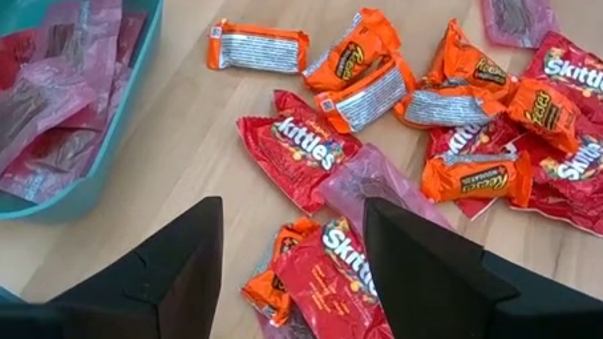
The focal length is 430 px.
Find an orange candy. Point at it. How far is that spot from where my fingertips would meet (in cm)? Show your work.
Where the fingertips would meet: at (300, 218), depth ≈ 11.0 cm
Orange candy: at (461, 174), depth ≈ 29.5 cm
Ahead = object depth − fingertip depth = 29.5 − 11.0 = 18.5 cm
Right of the fingertips ≈ 12.8 cm
Down from the fingertips ≈ 0.3 cm
Distance = √(ahead² + right² + down²) = √(18.5² + 12.8² + 0.3²) = 22.5 cm
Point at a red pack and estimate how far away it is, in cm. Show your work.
Position in the image: (296, 145)
Edge pixels: (250, 117), (329, 174)
Size in pixels = √((329 − 250)² + (174 − 117)²) = 97 px
True size ≈ 6.8 cm
Distance from the camera = focal length × true size ÷ size in pixels = 430 × 6.8 ÷ 97 = 30.1 cm
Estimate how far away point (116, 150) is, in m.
0.293
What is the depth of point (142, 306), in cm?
5.5
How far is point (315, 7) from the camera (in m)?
0.366
